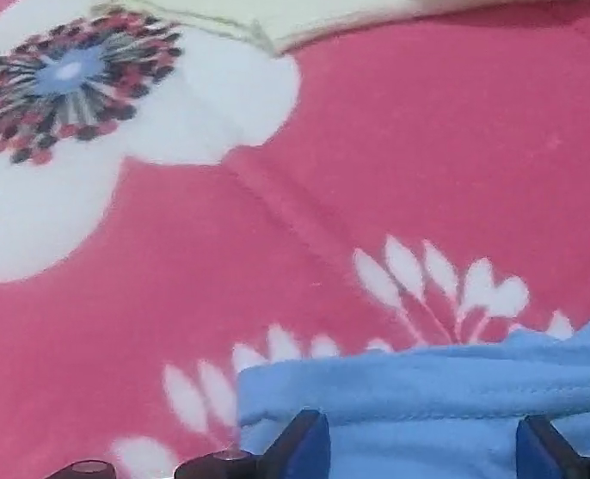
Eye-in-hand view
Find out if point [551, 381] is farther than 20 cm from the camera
no

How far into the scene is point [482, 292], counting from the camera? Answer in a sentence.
From the viewpoint of this photo, point [482, 292] is 20 cm away.

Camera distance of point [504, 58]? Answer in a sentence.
Point [504, 58] sits 29 cm from the camera.

